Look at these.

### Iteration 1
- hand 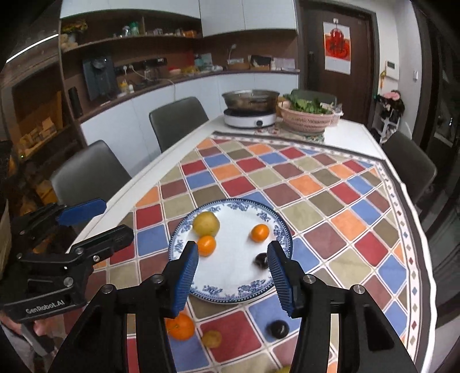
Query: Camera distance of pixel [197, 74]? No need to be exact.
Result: 59 inches
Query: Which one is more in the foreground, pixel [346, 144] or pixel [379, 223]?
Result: Pixel [379, 223]
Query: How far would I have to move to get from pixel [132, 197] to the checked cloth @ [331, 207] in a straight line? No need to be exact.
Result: 20 inches
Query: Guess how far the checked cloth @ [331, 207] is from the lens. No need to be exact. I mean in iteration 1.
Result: 14 inches
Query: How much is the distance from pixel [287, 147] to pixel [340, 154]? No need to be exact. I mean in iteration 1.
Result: 8 inches

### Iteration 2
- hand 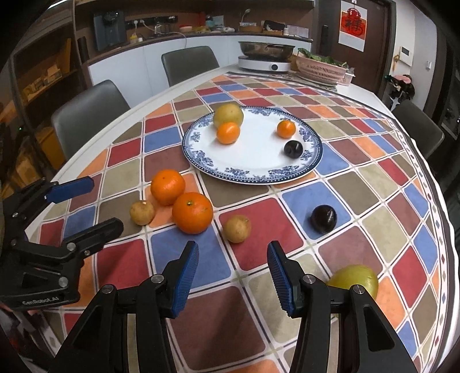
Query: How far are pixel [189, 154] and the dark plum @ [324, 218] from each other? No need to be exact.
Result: 7 inches
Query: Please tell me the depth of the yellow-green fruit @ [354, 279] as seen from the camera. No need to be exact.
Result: 4 inches
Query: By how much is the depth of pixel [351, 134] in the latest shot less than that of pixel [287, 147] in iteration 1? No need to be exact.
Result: 11 inches

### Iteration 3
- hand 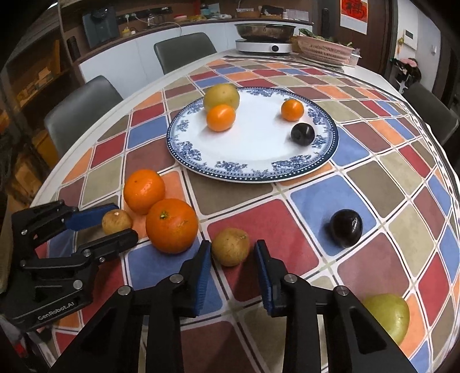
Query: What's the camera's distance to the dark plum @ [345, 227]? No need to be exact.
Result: 4 inches
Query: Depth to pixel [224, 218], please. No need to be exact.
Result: 6 inches
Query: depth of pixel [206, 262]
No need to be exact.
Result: 4 inches
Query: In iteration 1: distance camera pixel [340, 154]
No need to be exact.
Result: 21 inches
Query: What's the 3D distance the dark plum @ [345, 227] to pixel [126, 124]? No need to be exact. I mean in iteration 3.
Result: 14 inches
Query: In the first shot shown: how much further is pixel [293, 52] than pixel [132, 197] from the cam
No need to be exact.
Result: 37 inches
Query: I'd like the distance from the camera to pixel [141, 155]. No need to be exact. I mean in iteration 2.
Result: 10 inches
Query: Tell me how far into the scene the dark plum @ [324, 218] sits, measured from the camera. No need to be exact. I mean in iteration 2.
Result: 6 inches
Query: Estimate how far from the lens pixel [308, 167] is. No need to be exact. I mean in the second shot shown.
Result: 8 inches
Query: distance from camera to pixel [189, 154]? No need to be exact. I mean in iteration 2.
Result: 9 inches
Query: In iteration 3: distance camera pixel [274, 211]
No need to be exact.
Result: 6 inches
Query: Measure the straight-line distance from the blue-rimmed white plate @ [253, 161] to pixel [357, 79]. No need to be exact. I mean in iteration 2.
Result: 94 inches
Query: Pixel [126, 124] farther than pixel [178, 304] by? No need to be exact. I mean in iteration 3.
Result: 8 inches
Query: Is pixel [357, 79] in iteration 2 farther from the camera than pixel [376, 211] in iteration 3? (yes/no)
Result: Yes
